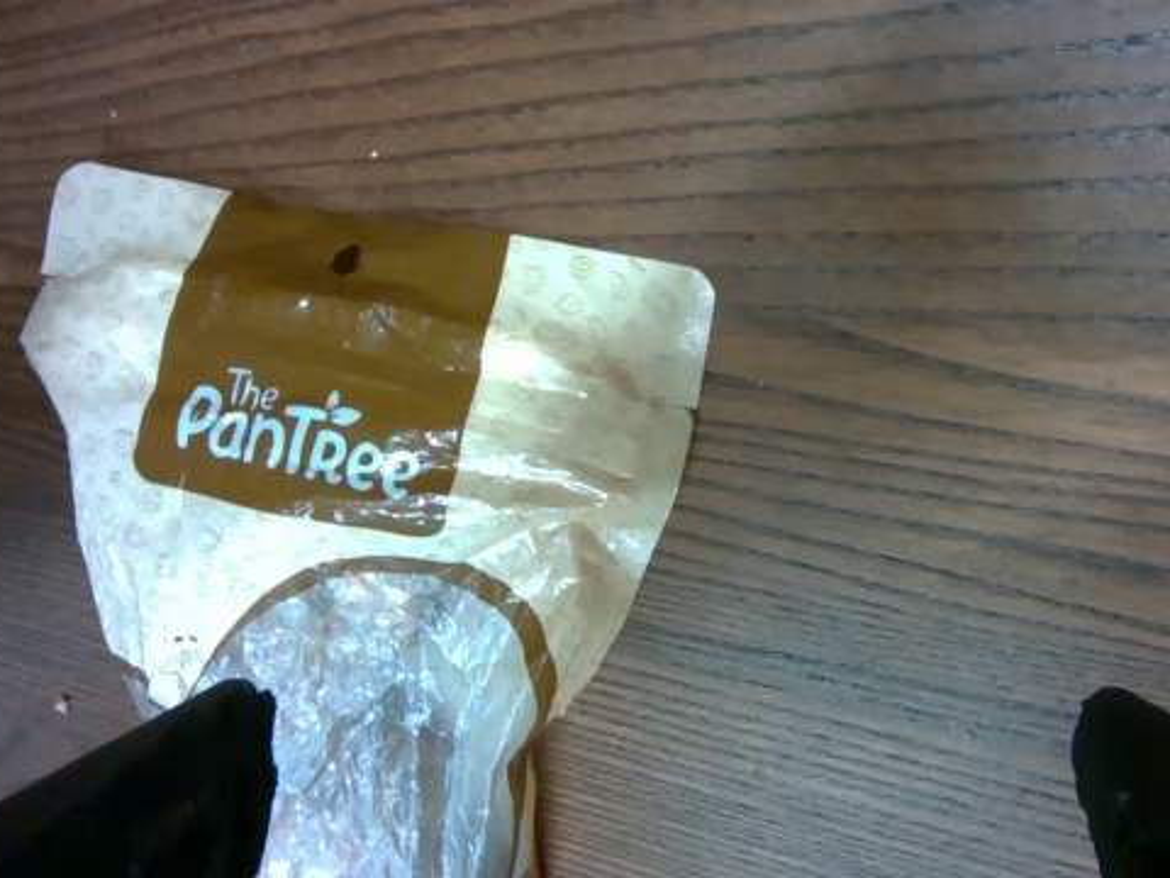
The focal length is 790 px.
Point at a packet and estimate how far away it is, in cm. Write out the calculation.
Position in the image: (376, 401)
Edges: (76, 501), (631, 595)
Size in the image = sqrt((631 - 76)^2 + (595 - 501)^2) = 563 px
True size: about 12.3 cm
Distance = focal length * true size / size in the image = 790 * 12.3 / 563 = 17.3 cm
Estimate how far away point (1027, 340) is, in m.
0.141
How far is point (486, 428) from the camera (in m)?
0.159
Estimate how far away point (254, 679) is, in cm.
16.9
